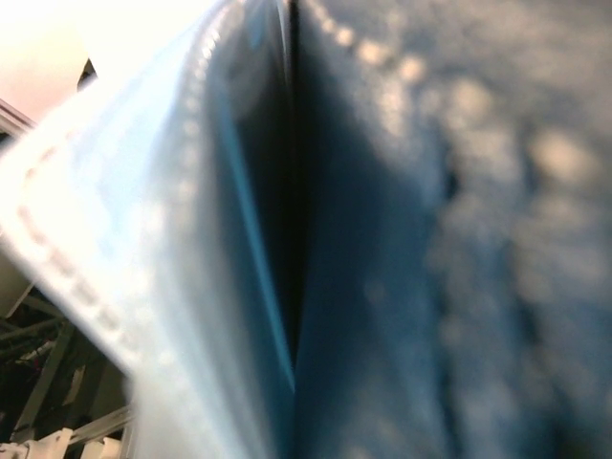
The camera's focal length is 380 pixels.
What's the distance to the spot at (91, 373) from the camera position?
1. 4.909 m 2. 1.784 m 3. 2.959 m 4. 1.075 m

3

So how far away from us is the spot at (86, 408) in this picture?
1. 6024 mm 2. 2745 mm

2

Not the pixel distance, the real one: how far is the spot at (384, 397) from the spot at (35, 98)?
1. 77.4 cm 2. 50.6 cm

1

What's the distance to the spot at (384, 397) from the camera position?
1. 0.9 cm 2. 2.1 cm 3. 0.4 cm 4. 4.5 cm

4

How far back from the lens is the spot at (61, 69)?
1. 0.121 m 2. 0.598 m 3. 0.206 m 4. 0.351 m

2

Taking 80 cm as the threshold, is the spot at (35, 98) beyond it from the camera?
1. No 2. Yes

1

